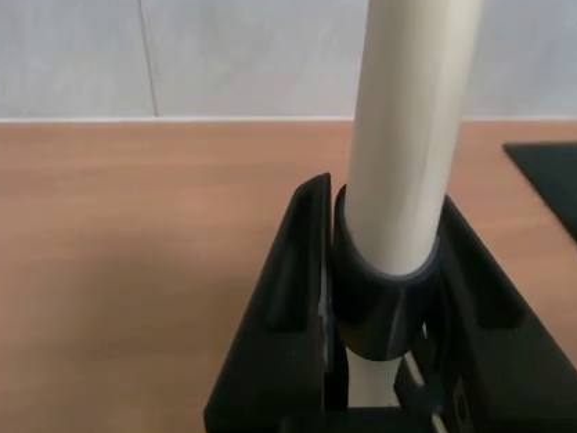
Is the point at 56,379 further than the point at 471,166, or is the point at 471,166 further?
the point at 471,166

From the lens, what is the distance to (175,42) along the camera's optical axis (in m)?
0.513

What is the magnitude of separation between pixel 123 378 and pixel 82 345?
42 millimetres

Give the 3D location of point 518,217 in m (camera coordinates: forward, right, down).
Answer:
(0.506, 0.273, 0.001)

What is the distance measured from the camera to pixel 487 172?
561mm

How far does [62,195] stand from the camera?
0.439 m

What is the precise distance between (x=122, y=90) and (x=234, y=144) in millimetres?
146

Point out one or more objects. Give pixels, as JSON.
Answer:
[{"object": "knife", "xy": [410, 115]}]

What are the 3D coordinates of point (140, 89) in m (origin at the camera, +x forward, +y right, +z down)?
(0.547, -0.171, -0.150)

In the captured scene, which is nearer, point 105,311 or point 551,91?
point 105,311

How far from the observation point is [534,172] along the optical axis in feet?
1.876

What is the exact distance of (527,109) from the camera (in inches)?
26.19

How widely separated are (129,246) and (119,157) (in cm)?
12.3

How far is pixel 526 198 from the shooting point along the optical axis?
53.4cm

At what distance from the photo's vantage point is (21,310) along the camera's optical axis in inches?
14.05

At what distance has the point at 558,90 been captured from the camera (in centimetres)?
64.5

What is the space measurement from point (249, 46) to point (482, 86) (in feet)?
1.089

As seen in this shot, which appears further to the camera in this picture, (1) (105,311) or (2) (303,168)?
(2) (303,168)
